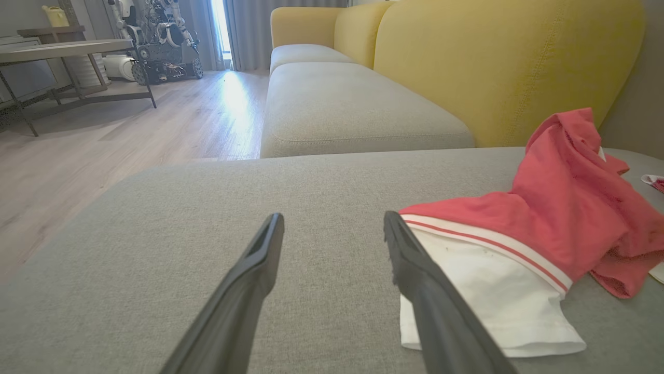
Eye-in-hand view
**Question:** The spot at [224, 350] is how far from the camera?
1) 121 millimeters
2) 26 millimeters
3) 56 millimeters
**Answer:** 3

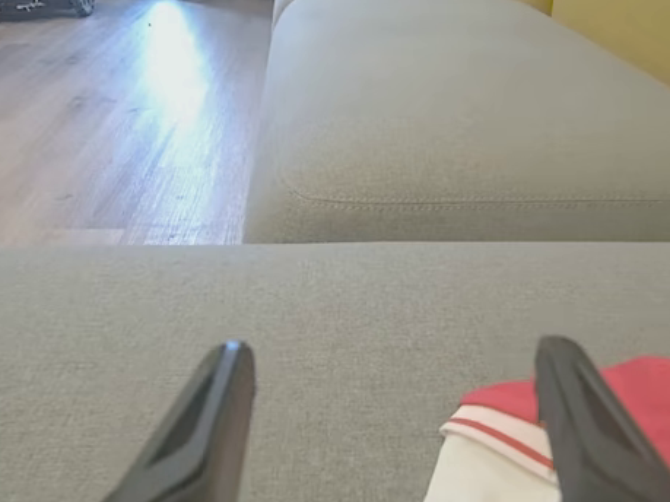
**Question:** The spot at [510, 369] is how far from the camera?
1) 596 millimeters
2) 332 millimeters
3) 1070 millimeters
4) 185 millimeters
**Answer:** 2

